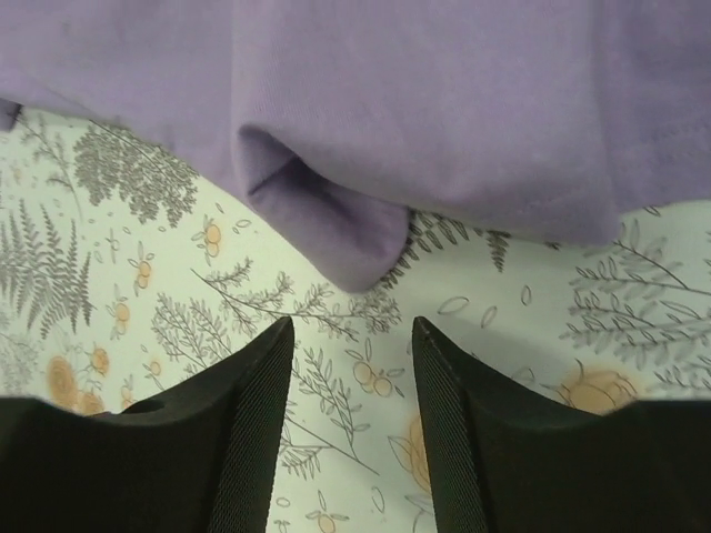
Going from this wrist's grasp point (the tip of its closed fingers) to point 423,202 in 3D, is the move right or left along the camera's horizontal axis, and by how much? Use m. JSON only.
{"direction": "right", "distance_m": 0.021}

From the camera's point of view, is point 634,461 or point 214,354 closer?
point 634,461

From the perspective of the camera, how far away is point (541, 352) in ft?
0.483

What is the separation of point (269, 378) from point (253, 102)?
0.230 ft

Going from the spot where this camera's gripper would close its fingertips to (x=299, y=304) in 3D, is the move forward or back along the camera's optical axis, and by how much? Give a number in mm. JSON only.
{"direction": "forward", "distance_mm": 49}

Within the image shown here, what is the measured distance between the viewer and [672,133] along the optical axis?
0.412ft

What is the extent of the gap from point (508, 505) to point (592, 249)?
0.101 meters

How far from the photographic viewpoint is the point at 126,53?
219 millimetres

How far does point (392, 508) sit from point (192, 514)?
0.446 ft

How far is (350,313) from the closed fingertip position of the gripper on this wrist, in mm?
36

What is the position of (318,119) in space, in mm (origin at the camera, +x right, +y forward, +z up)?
(-10, 113, 39)

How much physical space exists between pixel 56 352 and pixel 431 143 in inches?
12.66

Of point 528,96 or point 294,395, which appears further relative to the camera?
point 294,395

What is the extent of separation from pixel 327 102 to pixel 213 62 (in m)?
0.128

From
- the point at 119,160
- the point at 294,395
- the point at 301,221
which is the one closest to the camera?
the point at 301,221

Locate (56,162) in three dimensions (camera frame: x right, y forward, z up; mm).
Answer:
(-205, 295, 74)

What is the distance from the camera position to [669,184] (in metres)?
0.127

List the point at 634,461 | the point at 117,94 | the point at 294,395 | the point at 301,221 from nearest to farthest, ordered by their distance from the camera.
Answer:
the point at 634,461 < the point at 301,221 < the point at 294,395 < the point at 117,94

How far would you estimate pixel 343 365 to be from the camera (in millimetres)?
188

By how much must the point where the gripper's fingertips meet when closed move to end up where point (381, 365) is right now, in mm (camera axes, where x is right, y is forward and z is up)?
(12, 30, -20)

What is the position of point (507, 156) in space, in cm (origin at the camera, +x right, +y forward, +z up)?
(3.9, 11.1, 2.9)

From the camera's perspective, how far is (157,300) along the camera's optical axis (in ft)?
0.818

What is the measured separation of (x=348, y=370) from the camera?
187 mm

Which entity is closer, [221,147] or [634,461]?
[634,461]

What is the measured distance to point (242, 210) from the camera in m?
0.212

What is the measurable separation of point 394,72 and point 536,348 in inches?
3.92

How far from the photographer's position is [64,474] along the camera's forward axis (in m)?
0.040
